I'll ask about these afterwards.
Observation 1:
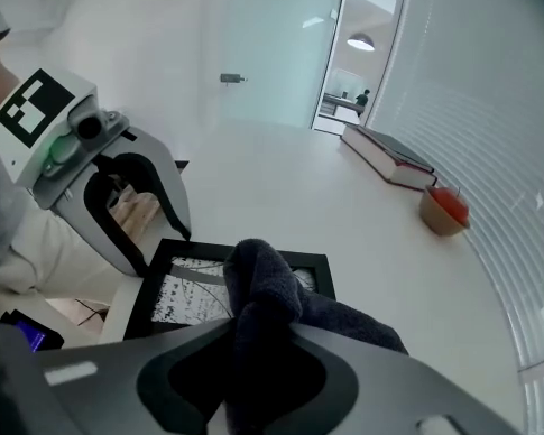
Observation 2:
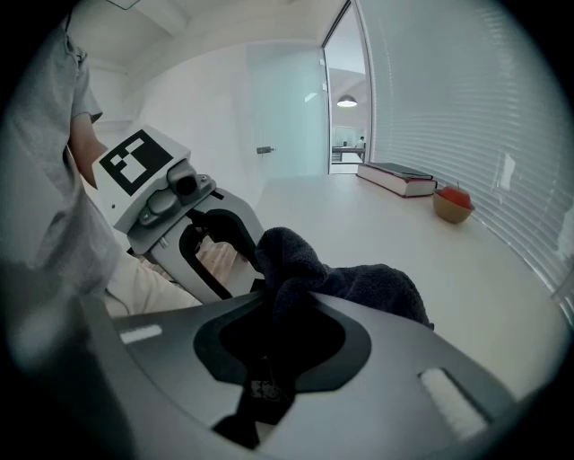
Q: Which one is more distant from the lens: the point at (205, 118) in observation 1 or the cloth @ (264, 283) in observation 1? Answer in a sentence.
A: The point at (205, 118) in observation 1 is further.
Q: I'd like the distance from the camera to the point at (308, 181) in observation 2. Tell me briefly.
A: Roughly 19.9 inches.
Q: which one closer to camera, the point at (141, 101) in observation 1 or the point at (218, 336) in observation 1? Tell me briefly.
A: the point at (218, 336) in observation 1
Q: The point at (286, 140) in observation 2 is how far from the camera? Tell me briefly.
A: Maybe 59.8 inches.
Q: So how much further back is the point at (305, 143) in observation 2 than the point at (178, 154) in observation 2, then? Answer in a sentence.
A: My estimate is 57.5 inches.
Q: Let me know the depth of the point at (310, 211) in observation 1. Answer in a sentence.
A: I'd say 8.9 inches.
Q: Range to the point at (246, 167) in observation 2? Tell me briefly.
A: About 63.7 inches.
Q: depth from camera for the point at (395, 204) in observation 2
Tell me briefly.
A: About 11.4 inches.
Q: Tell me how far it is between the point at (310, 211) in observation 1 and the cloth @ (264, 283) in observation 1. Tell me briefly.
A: approx 6.1 inches
